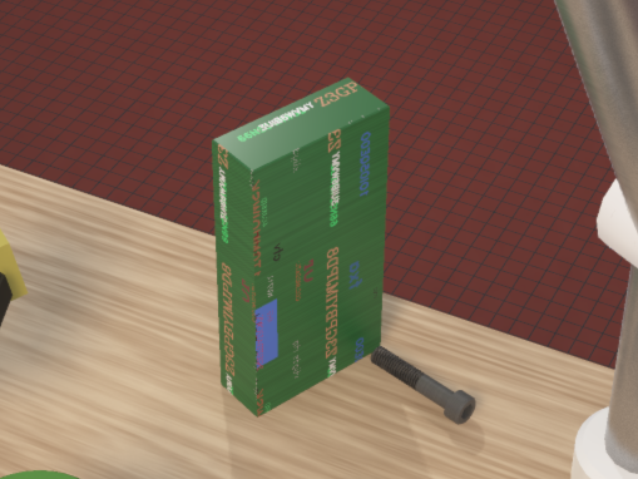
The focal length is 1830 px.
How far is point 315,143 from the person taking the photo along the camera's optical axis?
3.222 feet

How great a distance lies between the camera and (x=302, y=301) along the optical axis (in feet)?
3.44

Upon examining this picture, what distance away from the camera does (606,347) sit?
2.02 metres

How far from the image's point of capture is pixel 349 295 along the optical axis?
3.526 feet

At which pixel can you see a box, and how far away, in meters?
(300, 242), 1.018 meters

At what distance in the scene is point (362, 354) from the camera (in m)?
1.12

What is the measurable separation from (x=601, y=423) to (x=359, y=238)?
17.3 centimetres

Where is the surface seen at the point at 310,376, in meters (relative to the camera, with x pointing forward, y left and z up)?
(1.092, 0.005, -0.082)

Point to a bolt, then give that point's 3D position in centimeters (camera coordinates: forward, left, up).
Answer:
[426, 385], at (108.2, -6.4, -8.6)

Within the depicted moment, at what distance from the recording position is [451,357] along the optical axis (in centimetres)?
112.0

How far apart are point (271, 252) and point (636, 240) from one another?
8.29 inches

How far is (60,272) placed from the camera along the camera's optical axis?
3.865 feet

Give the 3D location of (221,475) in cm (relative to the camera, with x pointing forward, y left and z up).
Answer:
(104.5, 5.6, -13.5)

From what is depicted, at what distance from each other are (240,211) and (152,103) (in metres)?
1.40

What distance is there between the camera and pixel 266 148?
3.202 feet
